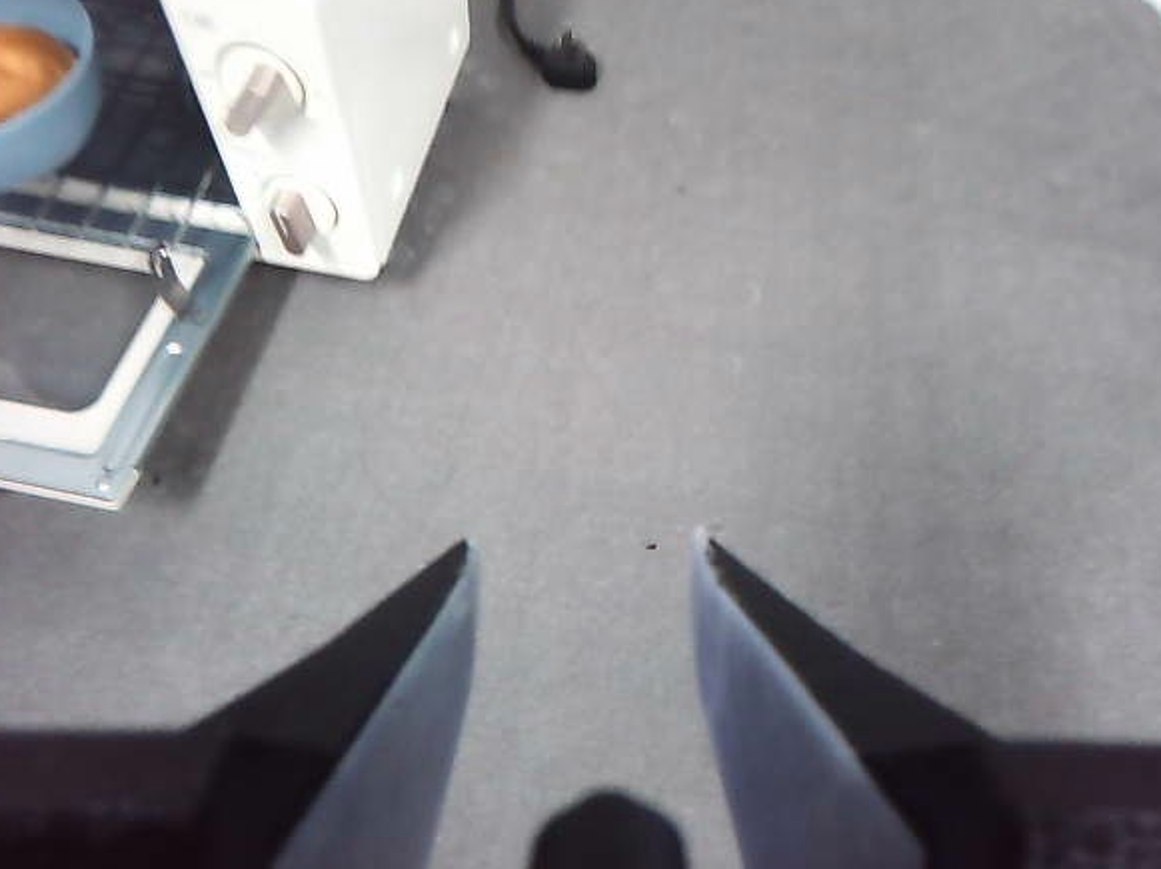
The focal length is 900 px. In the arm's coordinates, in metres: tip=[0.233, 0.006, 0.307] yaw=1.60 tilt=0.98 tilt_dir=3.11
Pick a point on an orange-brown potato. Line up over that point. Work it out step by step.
Orange-brown potato: pixel (2, 74)
Going straight down, the gripper lands at: (520, 851)
Offset right in the image ≈ -0.251 m
Offset up in the image ≈ 0.285 m
Image right, in the arm's axes = (cos(yaw), sin(yaw)) = (cos(1.60), sin(1.60)) = (-0.029, 1.000)
Image up, in the arm's axes = (-sin(yaw), cos(yaw)) = (-1.000, -0.029)
Move = offset right * image right + offset up * image up = -0.251 * (-0.029, 1.000) + 0.285 * (-1.000, -0.029) = (-0.278, -0.259) m
Target = tip + move = (0.233, 0.006) + (-0.278, -0.259) = (-0.045, -0.253) m
Length of the move = sqrt((-0.278)^2 + (-0.259)^2) = 0.380 m
Lined up to begin with (within 0.02 m)? 0.380 >= 0.02, so no
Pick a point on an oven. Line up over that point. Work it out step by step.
Oven: pixel (372, 50)
Going straight down, the gripper lands at: (520, 851)
Offset right in the image ≈ -0.090 m
Offset up in the image ≈ 0.304 m
Image right, in the arm's axes = (cos(yaw), sin(yaw)) = (cos(1.60), sin(1.60)) = (-0.029, 1.000)
Image up, in the arm's axes = (-sin(yaw), cos(yaw)) = (-1.000, -0.029)
Move = offset right * image right + offset up * image up = -0.090 * (-0.029, 1.000) + 0.304 * (-1.000, -0.029) = (-0.301, -0.099) m
Target = tip + move = (0.233, 0.006) + (-0.301, -0.099) = (-0.068, -0.093) m
Length of the move = sqrt((-0.301)^2 + (-0.099)^2) = 0.317 m
Lined up to begin with (within 0.02 m)? 0.317 >= 0.02, so no
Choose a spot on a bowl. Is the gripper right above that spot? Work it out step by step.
Bowl: pixel (62, 110)
Going straight down, the gripper lands at: (520, 851)
Offset right in the image ≈ -0.223 m
Offset up in the image ≈ 0.273 m
Image right, in the arm's axes = (cos(yaw), sin(yaw)) = (cos(1.60), sin(1.60)) = (-0.029, 1.000)
Image up, in the arm's axes = (-sin(yaw), cos(yaw)) = (-1.000, -0.029)
Move = offset right * image right + offset up * image up = -0.223 * (-0.029, 1.000) + 0.273 * (-1.000, -0.029) = (-0.267, -0.231) m
Target = tip + move = (0.233, 0.006) + (-0.267, -0.231) = (-0.034, -0.225) m
Length of the move = sqrt((-0.267)^2 + (-0.231)^2) = 0.353 m
Lined up (within 0.02 m)? 0.353 >= 0.02, so no
